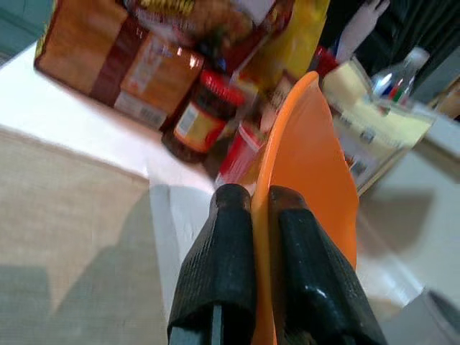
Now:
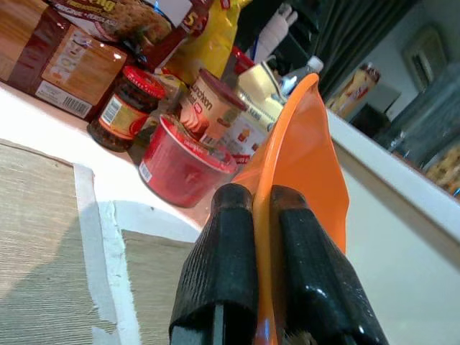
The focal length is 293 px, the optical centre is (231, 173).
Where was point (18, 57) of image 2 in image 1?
[100, 69]
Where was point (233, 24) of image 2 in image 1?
[319, 17]
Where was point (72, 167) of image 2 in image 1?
[147, 182]
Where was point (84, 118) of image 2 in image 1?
[159, 129]
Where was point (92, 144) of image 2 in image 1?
[166, 157]
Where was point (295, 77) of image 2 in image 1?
[389, 74]
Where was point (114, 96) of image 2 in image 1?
[190, 104]
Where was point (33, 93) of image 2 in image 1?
[112, 104]
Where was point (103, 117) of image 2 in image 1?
[178, 127]
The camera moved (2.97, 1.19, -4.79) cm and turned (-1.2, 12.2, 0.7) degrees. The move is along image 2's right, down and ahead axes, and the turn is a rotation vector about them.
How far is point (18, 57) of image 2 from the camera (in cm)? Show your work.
In image 1: (100, 69)
Lens distortion: small
Corrected for the turn = (100, 69) rotated by (1.2, -12.2, -0.7) degrees = (13, 50)
Parallax in y = 50 - 57 = -7 px, too small to triangulate
Estimated depth ≈ 34.7 cm
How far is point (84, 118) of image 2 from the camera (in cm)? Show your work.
In image 1: (159, 129)
Lens distortion: small
Corrected for the turn = (159, 129) rotated by (1.2, -12.2, -0.7) degrees = (87, 120)
Parallax in x = 87 - 84 = 3 px, too small to triangulate
Estimated depth ≈ 41.5 cm
